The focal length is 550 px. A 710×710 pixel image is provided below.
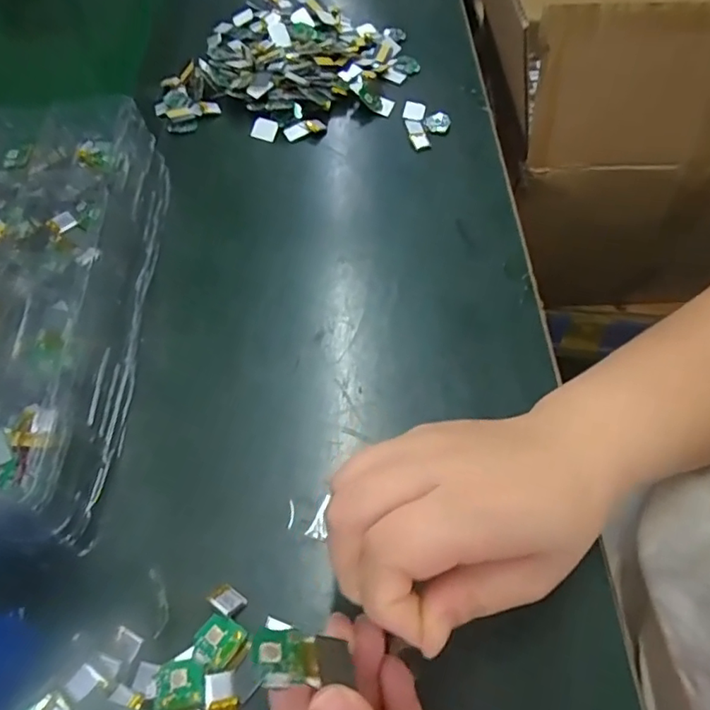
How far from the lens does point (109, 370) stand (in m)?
0.322

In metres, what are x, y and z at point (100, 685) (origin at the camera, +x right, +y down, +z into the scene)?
(-0.117, 0.152, 0.254)

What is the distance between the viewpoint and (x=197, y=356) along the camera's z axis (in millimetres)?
388

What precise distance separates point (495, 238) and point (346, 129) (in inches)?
7.27

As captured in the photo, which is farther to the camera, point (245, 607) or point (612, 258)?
point (612, 258)

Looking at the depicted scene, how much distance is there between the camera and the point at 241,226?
0.450 meters

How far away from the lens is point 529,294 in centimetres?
39.8

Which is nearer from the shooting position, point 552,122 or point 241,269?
point 241,269

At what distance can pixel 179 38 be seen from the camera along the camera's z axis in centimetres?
57.0

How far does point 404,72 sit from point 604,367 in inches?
15.57

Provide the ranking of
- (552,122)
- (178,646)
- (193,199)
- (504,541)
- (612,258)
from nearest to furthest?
(504,541) → (178,646) → (193,199) → (552,122) → (612,258)

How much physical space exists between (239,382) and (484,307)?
181mm

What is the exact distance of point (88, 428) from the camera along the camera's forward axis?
29.4cm

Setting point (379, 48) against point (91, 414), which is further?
point (379, 48)

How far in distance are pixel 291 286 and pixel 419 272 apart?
9.8 centimetres

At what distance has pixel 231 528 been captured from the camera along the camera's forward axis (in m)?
0.315

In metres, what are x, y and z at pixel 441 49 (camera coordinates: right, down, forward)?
(0.089, -0.313, 0.566)

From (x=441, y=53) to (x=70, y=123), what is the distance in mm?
362

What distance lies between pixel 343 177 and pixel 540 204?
22.1 centimetres

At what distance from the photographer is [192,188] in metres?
0.460

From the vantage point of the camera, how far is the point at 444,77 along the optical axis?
0.539m

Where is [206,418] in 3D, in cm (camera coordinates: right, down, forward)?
(-9.7, 4.2, 35.9)

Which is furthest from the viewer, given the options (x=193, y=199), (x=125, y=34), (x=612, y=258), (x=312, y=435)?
(x=125, y=34)
